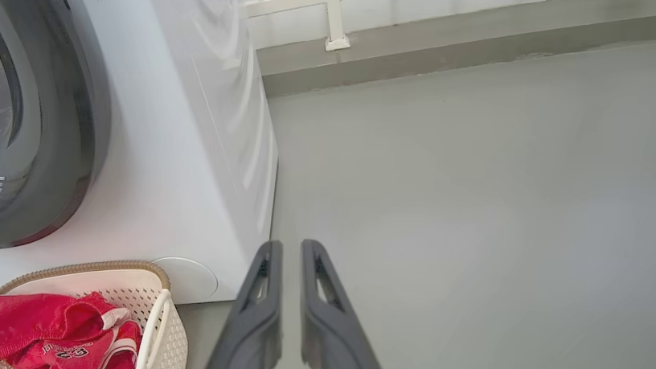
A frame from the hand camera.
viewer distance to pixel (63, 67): 0.34 m
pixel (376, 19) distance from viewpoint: 1.47 m
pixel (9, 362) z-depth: 0.46 m
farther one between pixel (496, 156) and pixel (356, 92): pixel (356, 92)
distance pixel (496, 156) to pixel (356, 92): 0.50 m
